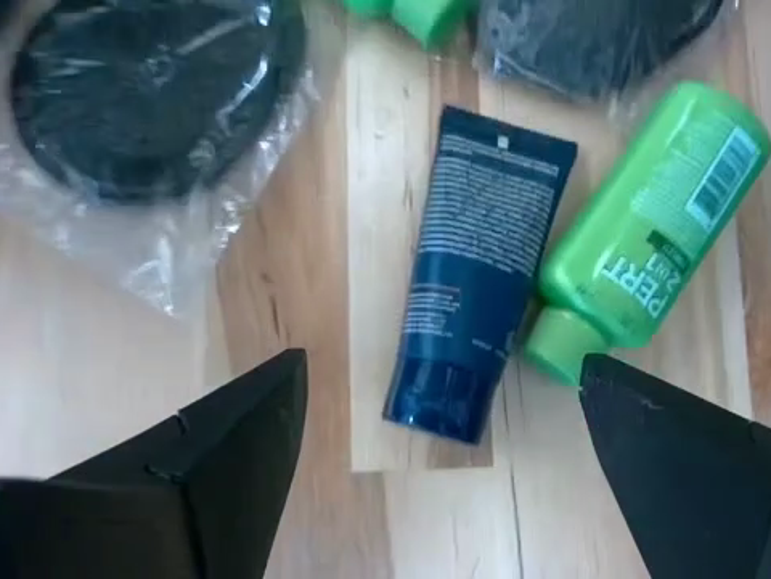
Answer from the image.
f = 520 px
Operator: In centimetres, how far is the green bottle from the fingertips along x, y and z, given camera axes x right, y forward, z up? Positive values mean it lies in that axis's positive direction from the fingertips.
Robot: (6.1, 3.5, 3.8)
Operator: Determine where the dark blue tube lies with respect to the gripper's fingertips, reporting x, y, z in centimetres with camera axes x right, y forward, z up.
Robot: (0.9, 3.1, 2.0)
